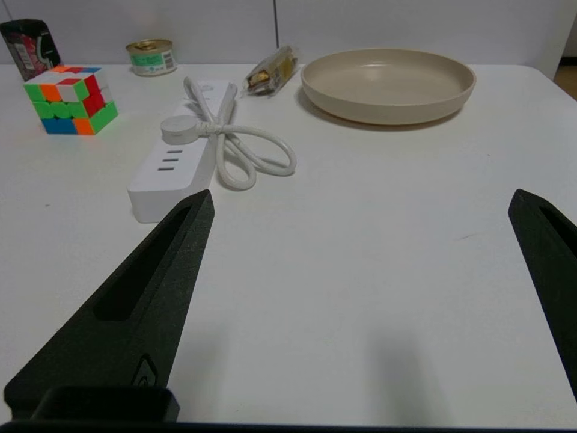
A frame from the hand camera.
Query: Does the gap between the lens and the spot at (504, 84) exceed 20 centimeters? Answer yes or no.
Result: Yes
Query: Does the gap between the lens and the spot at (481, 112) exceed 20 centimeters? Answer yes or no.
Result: Yes
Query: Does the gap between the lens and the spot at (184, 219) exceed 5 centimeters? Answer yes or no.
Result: Yes
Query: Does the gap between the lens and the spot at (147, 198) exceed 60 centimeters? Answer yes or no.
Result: No
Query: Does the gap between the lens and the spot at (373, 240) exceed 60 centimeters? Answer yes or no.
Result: No
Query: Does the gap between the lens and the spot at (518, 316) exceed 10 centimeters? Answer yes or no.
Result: Yes
